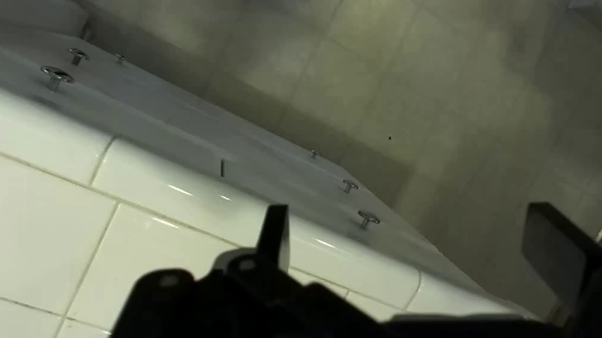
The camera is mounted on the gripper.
Looking through the camera, the spot at pixel <445, 103> is about 1233 mm away.
Looking through the camera, the spot at pixel <80, 325> is about 388 mm away.
Between the spot at pixel <557, 270> and the spot at pixel <56, 196>, the greater distance from the camera belongs to the spot at pixel <56, 196>.
The distance between the lens and the spot at pixel <453, 19> is 1174 mm.
Between the spot at pixel <71, 284> and the spot at pixel <557, 80>, the one lying at greater depth is the spot at pixel <557, 80>.
